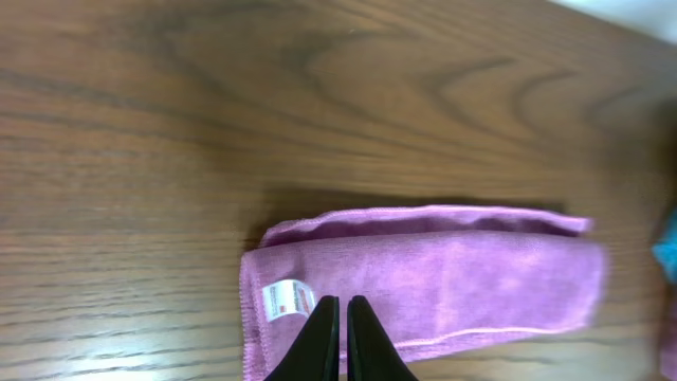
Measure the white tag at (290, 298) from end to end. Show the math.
Actual size ≈ 2.9 cm
Edges: (263, 302), (314, 296)
Apparent size = √((314 - 263)² + (302 - 296)²) = 51 px
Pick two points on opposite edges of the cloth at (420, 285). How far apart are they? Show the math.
Actual size ≈ 11.6 cm
Edges: (413, 208), (428, 358)
Apparent size = √((428 - 413)² + (358 - 208)²) = 151 px
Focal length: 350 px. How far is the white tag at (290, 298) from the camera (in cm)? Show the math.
Depth = focal length · actual size / apparent size = 350 · 2.9 / 51 = 19.9 cm
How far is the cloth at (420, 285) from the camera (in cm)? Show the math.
Depth = focal length · actual size / apparent size = 350 · 11.6 / 151 = 26.9 cm
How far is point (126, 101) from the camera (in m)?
0.189
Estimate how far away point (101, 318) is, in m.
0.185
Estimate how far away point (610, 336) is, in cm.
35.8
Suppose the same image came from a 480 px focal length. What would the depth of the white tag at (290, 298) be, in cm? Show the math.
Depth = focal length · actual size / apparent size = 480 · 2.9 / 51 = 27.3 cm
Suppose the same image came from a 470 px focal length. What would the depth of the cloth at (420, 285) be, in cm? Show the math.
Depth = focal length · actual size / apparent size = 470 · 11.6 / 151 = 36.1 cm
